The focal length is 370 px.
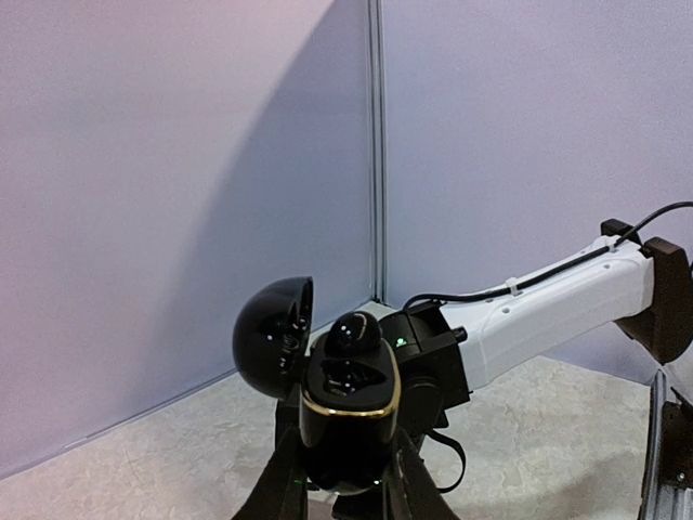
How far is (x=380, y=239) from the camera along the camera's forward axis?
0.962 m

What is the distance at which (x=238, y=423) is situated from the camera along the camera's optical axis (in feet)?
1.753

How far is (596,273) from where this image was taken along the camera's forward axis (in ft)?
0.761

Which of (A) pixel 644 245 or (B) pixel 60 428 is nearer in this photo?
(A) pixel 644 245

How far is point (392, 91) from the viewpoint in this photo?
2.724ft

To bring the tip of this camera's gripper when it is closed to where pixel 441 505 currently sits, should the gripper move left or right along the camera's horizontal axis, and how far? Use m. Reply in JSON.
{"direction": "right", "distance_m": 0.019}

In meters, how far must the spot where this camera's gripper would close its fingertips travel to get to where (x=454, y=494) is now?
0.417

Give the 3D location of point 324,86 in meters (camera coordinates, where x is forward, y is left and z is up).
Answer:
(0.735, 0.042, 0.361)

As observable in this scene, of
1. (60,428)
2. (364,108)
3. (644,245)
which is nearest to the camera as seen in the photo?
(644,245)

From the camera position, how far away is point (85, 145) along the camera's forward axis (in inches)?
16.57

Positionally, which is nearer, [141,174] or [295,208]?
[141,174]

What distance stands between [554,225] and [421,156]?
0.342 meters

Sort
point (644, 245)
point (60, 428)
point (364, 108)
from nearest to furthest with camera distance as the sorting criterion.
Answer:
point (644, 245)
point (60, 428)
point (364, 108)

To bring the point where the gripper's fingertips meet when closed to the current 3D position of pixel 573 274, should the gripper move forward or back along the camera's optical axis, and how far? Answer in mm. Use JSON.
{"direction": "forward", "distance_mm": 153}

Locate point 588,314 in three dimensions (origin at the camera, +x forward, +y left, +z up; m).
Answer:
(0.238, -0.187, -0.046)

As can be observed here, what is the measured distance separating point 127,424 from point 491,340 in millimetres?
595

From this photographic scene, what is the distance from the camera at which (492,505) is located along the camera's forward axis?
14.34 inches

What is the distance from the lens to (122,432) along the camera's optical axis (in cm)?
48.4

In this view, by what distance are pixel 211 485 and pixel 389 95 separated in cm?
87.1

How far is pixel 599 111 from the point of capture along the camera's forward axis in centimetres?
53.2

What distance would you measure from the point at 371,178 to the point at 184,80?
20.52 inches

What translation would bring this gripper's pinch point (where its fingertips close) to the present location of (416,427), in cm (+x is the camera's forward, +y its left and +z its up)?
(14.0, -5.0, -6.6)

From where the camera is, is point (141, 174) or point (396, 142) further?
point (396, 142)

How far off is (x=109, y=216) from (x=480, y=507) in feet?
2.124

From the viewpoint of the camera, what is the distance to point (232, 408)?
0.567m

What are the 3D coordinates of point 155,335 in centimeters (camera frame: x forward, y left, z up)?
(56.2, 32.0, -13.7)

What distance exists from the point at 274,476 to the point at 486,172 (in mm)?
764
